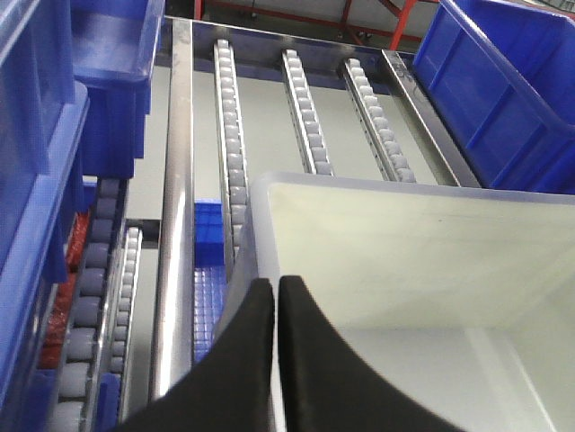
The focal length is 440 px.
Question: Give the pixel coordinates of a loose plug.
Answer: no loose plug in this image

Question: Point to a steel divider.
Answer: (x=177, y=180)

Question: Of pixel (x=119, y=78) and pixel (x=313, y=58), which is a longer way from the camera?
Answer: pixel (x=313, y=58)

